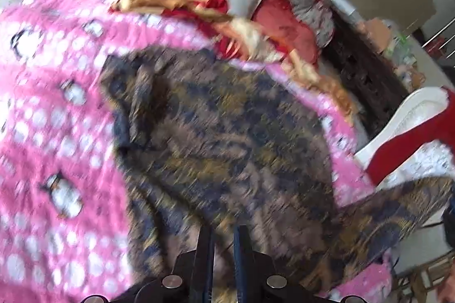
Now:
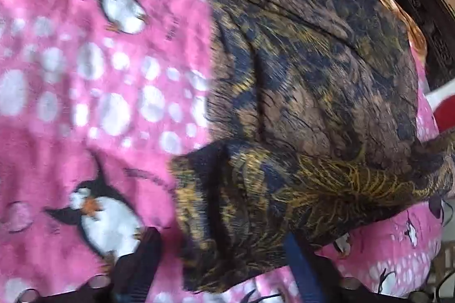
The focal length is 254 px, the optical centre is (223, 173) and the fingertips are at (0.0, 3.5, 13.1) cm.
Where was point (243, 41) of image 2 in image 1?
[147, 205]
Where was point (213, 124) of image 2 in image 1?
[133, 270]
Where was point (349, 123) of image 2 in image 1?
[247, 234]
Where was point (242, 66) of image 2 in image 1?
[147, 226]
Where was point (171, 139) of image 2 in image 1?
[110, 284]
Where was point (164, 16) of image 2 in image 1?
[93, 196]
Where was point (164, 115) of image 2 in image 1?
[103, 270]
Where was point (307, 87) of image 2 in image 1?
[203, 222]
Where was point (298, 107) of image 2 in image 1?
[194, 242]
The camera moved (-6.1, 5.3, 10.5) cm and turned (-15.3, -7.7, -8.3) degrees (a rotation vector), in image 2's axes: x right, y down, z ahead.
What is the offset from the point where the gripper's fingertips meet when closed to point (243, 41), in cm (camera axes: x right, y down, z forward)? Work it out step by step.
Same point in image 1: (147, 205)
Lens distortion: too large to triangulate
Depth by eye ≈ 16.9 cm
Right of the camera ≈ 1.5 cm
Down from the camera ≈ -9.7 cm
Offset = (right, down, depth) − fingertips = (1.5, -9.7, 16.9) − (0.0, 3.5, 13.1) = (1.5, -13.2, 3.8) cm
Would the fingertips close on that exact spot? no
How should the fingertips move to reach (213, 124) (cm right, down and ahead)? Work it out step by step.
Same point in image 1: (133, 270)
Lens distortion: too large to triangulate
Depth by eye ≈ 16.1 cm
Right of the camera = (x − centre x) × depth ÷ focal length = (213 − 223) × 16.1 ÷ 254 = -0.6 cm
Down from the camera = (y − centre y) × depth ÷ focal length = (124 − 173) × 16.1 ÷ 254 = -3.1 cm
Offset = (right, down, depth) − fingertips = (-0.6, -3.1, 16.1) − (0.0, 3.5, 13.1) = (-0.6, -6.6, 3.0) cm
Would the fingertips close on that exact spot? no
